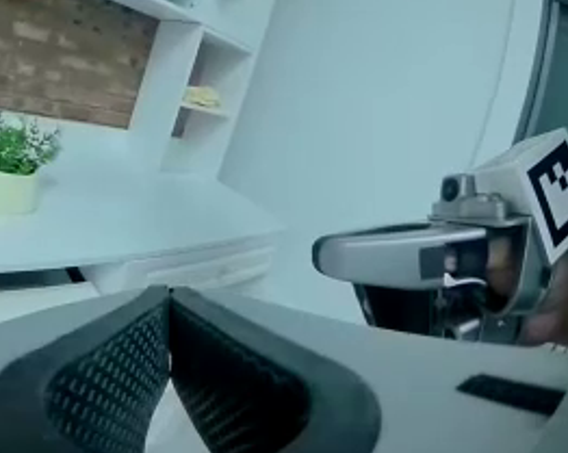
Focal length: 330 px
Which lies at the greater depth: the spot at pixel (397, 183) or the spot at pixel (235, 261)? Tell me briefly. Farther: the spot at pixel (397, 183)
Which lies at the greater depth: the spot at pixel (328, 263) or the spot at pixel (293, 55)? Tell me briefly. Farther: the spot at pixel (293, 55)
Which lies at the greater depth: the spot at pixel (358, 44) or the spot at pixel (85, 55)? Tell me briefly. Farther: the spot at pixel (358, 44)
